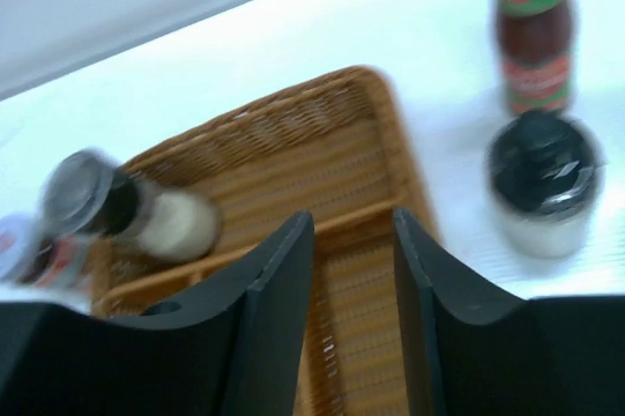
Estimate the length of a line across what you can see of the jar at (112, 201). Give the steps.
Real size: about 14.0 cm
Endpoints: (47, 185), (219, 228)
Apparent size = sqrt((219 - 47)^2 + (228 - 185)^2) = 177 px
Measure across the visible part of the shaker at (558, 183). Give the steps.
Real size: about 5.8 cm
Endpoints: (489, 183), (601, 183)
Apparent size = 601 - 489 = 112 px
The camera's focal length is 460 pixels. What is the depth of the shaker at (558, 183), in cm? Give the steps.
Distance from the camera = focal length * real size / apparent size = 460 * 5.8 / 112 = 23.8 cm
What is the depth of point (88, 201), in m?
0.31
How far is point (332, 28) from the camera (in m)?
0.48
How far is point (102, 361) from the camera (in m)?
0.05
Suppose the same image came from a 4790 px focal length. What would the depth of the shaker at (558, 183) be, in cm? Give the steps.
Distance from the camera = focal length * real size / apparent size = 4790 * 5.8 / 112 = 248.1 cm
